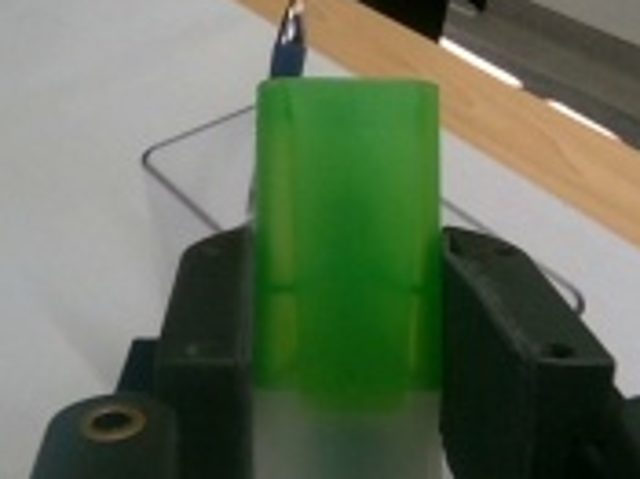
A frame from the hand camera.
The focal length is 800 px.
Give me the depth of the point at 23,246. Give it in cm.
Around 36.0 cm.
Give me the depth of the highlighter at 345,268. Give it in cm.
Around 9.4 cm.
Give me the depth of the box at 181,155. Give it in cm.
Around 25.6 cm.
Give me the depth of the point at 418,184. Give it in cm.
Around 9.6 cm.
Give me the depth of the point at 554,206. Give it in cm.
Around 39.8 cm.
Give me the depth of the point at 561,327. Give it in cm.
Around 8.0 cm.
